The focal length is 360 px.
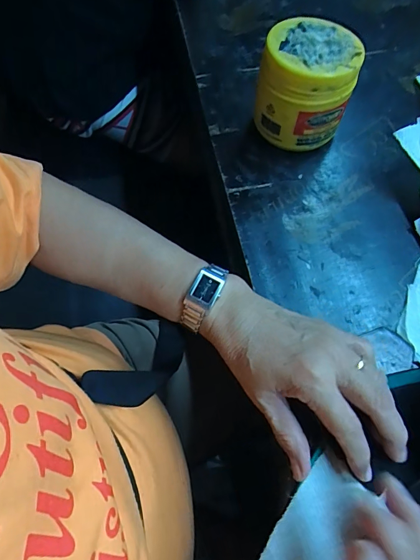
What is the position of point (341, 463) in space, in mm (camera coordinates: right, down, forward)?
(94, 130, 253)

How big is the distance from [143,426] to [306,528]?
0.148m

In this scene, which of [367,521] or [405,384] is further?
[405,384]

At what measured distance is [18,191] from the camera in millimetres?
256

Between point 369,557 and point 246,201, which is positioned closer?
point 369,557

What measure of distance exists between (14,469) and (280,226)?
0.965ft

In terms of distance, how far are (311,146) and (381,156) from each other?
0.081m

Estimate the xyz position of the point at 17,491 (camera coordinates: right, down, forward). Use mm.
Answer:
(-86, 94, 159)

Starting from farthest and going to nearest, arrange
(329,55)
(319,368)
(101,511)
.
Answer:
(329,55) → (319,368) → (101,511)

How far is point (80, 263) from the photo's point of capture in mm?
284

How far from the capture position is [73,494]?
0.192 m

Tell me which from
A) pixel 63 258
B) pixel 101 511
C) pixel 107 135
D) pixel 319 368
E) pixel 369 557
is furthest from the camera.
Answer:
pixel 107 135

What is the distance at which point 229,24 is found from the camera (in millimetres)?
465

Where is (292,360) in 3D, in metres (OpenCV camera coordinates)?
(0.055, 0.054, 0.238)

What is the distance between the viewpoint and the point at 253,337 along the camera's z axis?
0.257 meters

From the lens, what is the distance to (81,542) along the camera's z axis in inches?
7.32

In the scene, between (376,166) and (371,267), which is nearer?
(371,267)

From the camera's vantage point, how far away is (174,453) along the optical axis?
32.8cm

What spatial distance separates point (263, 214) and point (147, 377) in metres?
0.198

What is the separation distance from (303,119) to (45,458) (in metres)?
0.343

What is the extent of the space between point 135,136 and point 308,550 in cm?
61.8

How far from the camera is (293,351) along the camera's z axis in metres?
0.241

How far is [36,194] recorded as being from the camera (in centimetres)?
26.8
